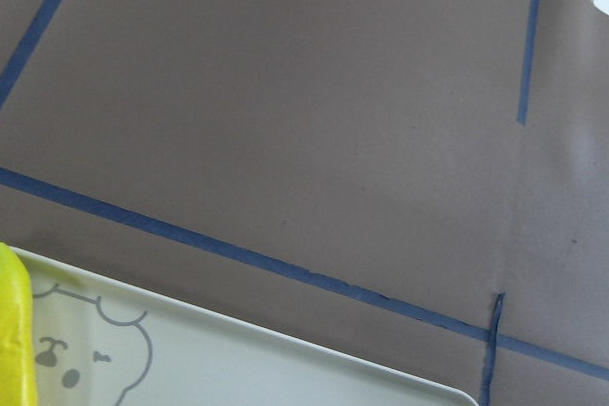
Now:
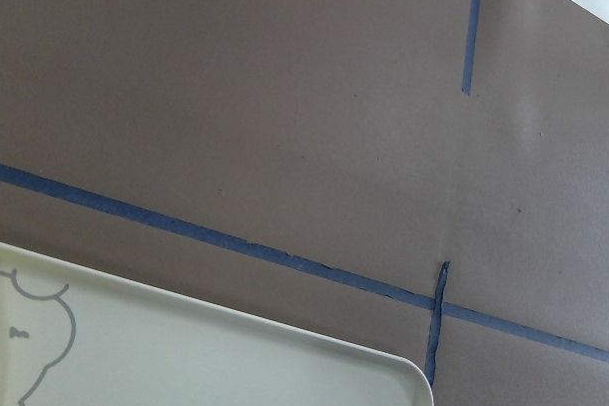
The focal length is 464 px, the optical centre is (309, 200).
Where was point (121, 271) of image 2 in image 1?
[193, 299]
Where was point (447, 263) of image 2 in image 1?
[502, 295]
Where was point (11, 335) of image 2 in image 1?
[94, 359]
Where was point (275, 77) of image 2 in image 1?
[336, 110]
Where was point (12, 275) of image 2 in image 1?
[97, 302]
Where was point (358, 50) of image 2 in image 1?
[416, 81]
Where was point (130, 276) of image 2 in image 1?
[201, 304]
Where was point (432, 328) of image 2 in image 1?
[487, 360]
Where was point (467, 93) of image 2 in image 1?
[523, 123]
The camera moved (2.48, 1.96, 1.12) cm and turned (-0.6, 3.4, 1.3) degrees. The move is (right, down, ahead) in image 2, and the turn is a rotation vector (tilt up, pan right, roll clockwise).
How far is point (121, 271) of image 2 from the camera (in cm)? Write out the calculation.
Same point in image 1: (193, 299)
Lens distortion: small
Corrected for the turn = (193, 299) rotated by (0.6, -3.4, -1.3) degrees = (166, 298)
Parallax in x = 166 − 121 = 45 px
Pixels from centre = 166 − 309 = -143 px
Depth = (focal length × move right − pixels from centre × move ahead) / parallax = (464 × 2.48 − (-143) × 1.12) / 45 = (1150.72 − (-160.16)) / 45 = 1310.88 / 45 = 29.1 cm
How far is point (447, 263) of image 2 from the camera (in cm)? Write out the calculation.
Same point in image 1: (502, 295)
Lens distortion: small
Corrected for the turn = (502, 295) rotated by (0.6, -3.4, -1.3) degrees = (472, 284)
Parallax in x = 472 − 447 = 25 px
Pixels from centre = 472 − 309 = 163 px
Depth = (focal length × move right − pixels from centre × move ahead) / parallax = (464 × 2.48 − 163 × 1.12) / 25 = (1150.72 − 182.56) / 25 = 968.16 / 25 = 38.7 cm
